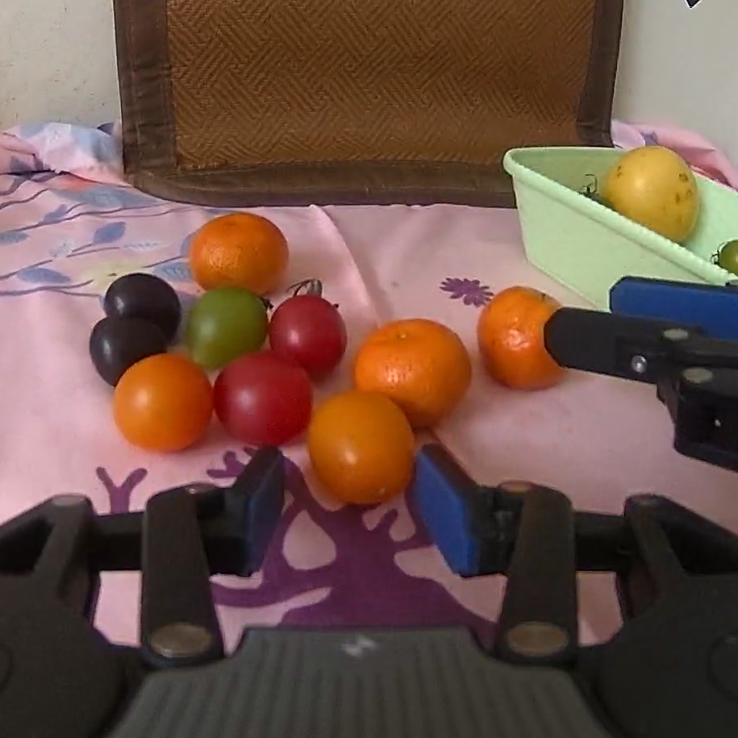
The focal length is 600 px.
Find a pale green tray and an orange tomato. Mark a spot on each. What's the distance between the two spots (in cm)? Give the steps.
Pale green tray: at (583, 243), depth ≈ 27.5 cm
Orange tomato: at (359, 433), depth ≈ 16.0 cm
Difference in the image plane ≈ 12.7 cm
Depth difference = 27.5 − 16.0 = 11.5 cm
Distance = √(difference in the image plane² + depth difference²) = √(12.7² + 11.5²) = 17.1 cm
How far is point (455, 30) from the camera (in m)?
0.40
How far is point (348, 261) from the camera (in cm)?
27.8
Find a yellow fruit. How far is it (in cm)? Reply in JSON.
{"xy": [650, 185], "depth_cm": 32.8}
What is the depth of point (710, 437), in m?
0.12
